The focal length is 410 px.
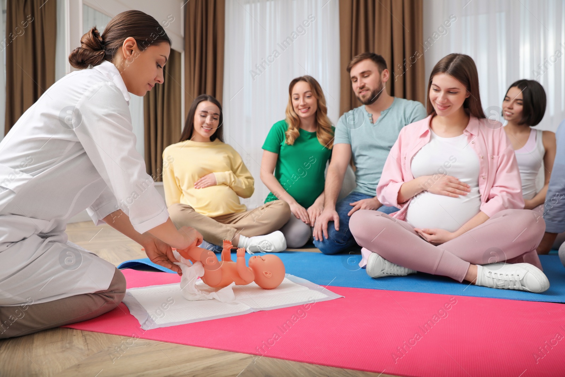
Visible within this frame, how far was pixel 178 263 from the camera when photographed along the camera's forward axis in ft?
4.05

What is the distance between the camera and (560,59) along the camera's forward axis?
345 centimetres

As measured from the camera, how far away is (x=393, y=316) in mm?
1088

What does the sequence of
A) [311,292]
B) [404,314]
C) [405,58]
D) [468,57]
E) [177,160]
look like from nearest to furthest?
[404,314] → [311,292] → [468,57] → [177,160] → [405,58]

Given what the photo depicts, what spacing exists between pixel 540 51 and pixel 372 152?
7.55 ft

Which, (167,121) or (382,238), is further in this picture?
(167,121)

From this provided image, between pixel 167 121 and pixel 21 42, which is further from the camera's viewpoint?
pixel 167 121

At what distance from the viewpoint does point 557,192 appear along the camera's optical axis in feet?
5.98

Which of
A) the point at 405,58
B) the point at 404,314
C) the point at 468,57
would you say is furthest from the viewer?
the point at 405,58

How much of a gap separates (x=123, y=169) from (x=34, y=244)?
0.97ft

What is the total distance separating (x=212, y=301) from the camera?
1.21 metres

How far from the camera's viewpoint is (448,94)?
1.62 m

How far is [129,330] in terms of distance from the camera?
3.30 feet

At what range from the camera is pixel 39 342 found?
939mm

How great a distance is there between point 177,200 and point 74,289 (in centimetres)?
150

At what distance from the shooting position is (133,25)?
3.53 ft

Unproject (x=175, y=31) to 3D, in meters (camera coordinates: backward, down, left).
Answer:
(-4.38, -1.69, 1.15)

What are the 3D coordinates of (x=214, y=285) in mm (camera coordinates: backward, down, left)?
(-1273, 303, 211)

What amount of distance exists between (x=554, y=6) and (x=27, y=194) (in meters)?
4.12

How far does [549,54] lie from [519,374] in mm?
3594

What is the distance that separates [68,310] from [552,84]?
3931 mm

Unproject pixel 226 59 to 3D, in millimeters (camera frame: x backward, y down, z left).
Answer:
(-4453, -1411, 611)

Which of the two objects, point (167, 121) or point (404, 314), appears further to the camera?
point (167, 121)
